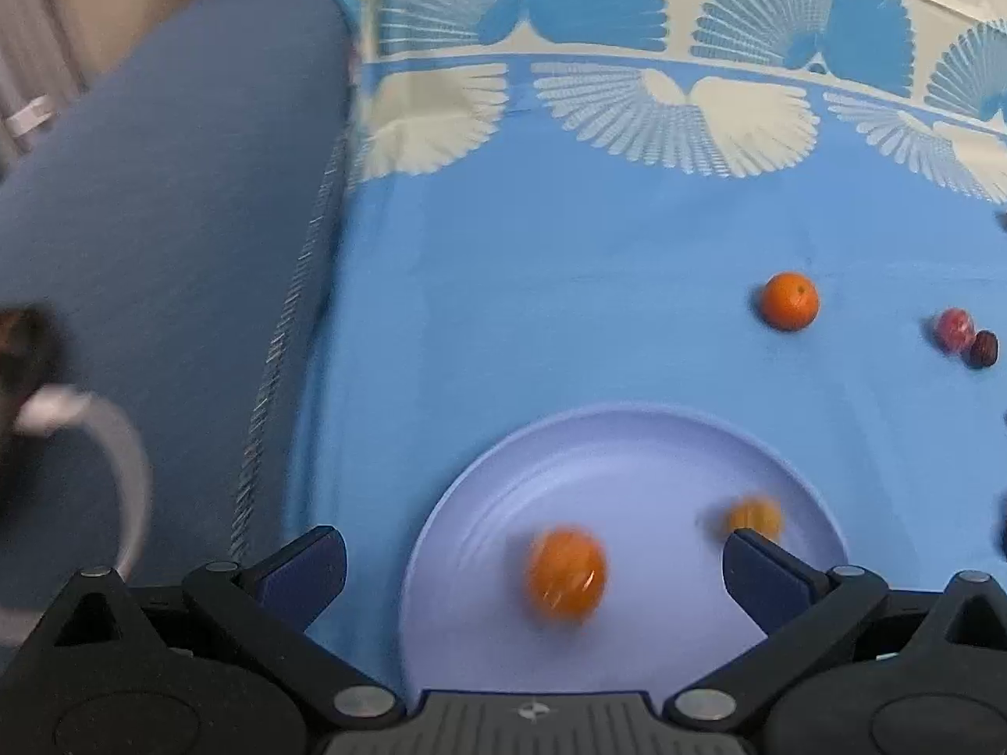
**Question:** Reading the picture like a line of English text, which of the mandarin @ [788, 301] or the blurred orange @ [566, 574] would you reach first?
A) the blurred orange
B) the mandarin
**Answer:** A

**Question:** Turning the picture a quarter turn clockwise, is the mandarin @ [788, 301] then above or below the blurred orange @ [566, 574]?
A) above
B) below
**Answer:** B

